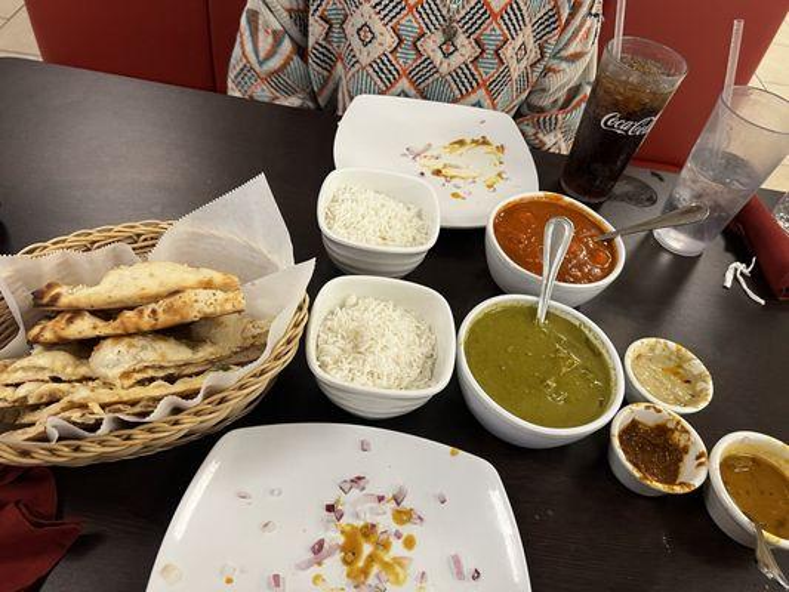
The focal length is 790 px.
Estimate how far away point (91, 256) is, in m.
0.592
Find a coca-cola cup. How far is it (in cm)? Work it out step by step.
Position in the image: (619, 114)
Edges: (576, 199), (657, 43)
Span in the image = sqrt((657 - 576)**2 + (199 - 43)**2) = 176 px
True span ~ 16.5 cm
Depth = focal length * true span / span in the image = 790 * 16.5 / 176 = 74.1 cm
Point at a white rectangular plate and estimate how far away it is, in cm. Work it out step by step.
Position in the image: (435, 128)
Edges: (341, 120), (538, 182)
Span in the image = sqrt((538 - 341)**2 + (182 - 120)**2) = 207 px
True span ~ 21.7 cm
Depth = focal length * true span / span in the image = 790 * 21.7 / 207 = 82.8 cm
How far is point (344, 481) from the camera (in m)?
0.550
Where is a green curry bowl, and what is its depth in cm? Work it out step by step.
Position in the image: (538, 372)
Edges: (458, 333), (616, 410)
Span in the image = sqrt((616 - 458)**2 + (410 - 333)**2) = 176 px
True span ~ 13.4 cm
Depth = focal length * true span / span in the image = 790 * 13.4 / 176 = 60.1 cm
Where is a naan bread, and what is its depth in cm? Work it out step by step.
Position in the image: (138, 317)
Edges: (28, 336), (243, 299)
Span in the image = sqrt((243 - 28)**2 + (336 - 299)**2) = 218 px
True span ~ 14.6 cm
Depth = focal length * true span / span in the image = 790 * 14.6 / 218 = 52.9 cm
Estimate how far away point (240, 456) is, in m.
0.545
